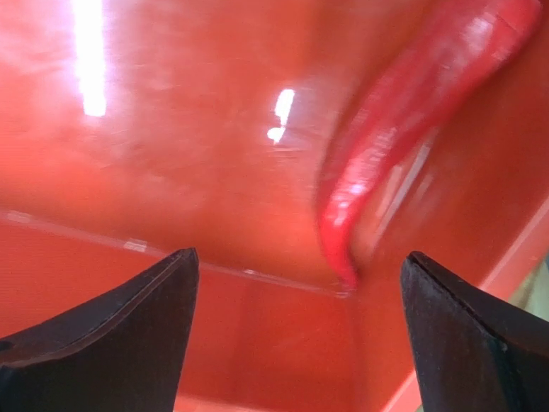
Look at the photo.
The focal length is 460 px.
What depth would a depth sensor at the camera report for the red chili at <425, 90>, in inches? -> 6.4 inches
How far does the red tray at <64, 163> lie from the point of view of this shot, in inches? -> 8.5 inches
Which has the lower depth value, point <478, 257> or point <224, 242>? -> point <478, 257>
